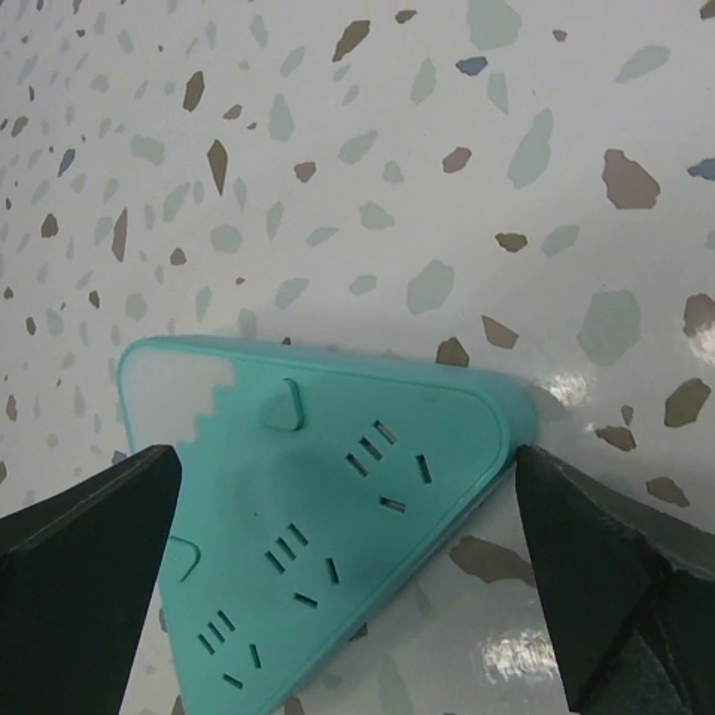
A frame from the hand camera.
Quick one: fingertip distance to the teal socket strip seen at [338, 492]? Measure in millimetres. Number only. 14
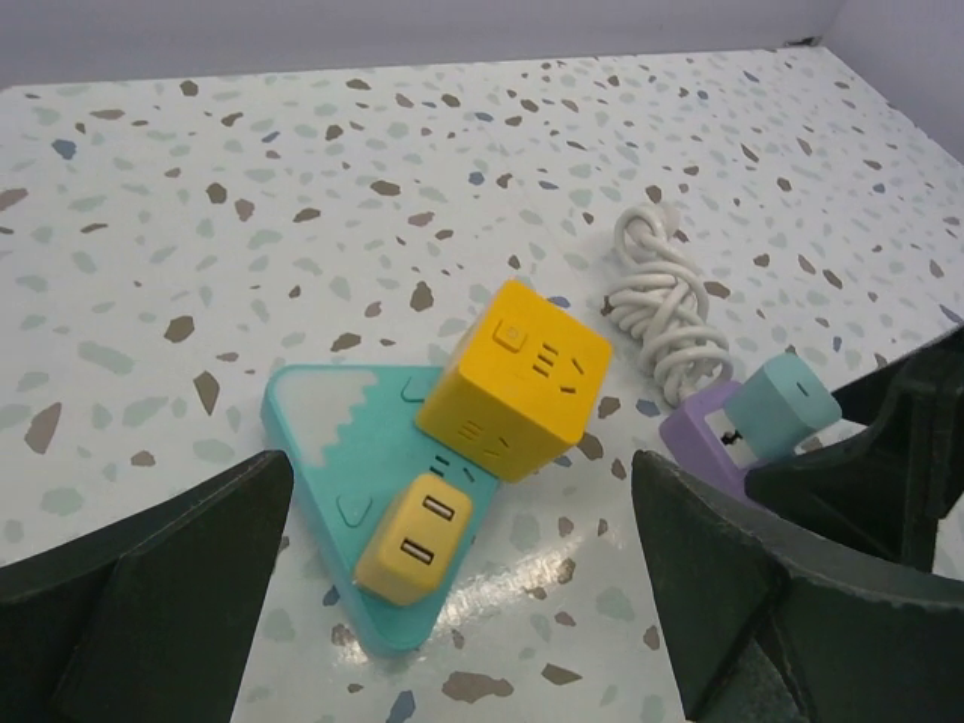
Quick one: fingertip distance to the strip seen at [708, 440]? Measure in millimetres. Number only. 221
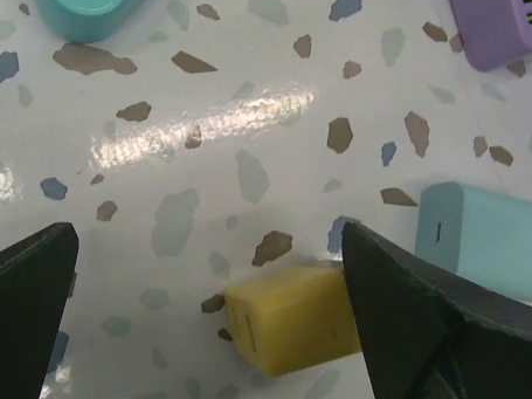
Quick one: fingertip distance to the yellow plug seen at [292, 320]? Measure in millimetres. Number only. 37
